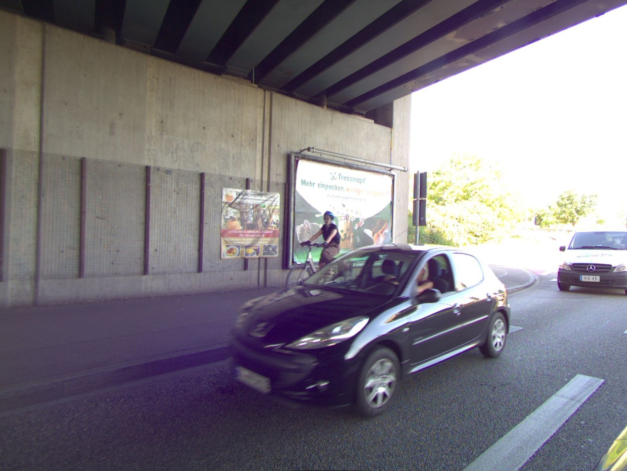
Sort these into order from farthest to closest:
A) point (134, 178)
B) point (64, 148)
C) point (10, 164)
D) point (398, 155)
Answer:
point (398, 155), point (134, 178), point (64, 148), point (10, 164)

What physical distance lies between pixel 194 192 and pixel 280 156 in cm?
228

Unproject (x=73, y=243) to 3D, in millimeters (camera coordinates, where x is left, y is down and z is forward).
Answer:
(4102, 132, 6819)

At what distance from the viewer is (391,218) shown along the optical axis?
11.7 metres

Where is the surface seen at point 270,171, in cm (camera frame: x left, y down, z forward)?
(100, -144, 920)

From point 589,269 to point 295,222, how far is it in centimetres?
845

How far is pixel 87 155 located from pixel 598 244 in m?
13.2

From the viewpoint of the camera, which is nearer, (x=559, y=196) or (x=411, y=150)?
(x=411, y=150)

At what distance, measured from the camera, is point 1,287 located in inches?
245

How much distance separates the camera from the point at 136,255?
743 centimetres

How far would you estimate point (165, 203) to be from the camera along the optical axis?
7.74m

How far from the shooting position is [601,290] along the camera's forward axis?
11.0 metres

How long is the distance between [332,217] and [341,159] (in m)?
2.61

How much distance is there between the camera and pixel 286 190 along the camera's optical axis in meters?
9.42

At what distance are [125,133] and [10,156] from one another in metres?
1.75

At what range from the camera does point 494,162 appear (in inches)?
2311

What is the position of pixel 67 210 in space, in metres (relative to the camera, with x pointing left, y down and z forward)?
(4.15, -0.41, 6.73)

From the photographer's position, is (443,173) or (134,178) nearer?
(134,178)

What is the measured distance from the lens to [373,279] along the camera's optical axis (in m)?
5.44

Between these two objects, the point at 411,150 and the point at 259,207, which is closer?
the point at 259,207

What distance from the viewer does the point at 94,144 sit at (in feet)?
22.9

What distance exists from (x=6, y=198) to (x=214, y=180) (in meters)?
3.45

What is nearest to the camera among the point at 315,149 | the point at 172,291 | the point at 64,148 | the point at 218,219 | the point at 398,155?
the point at 64,148
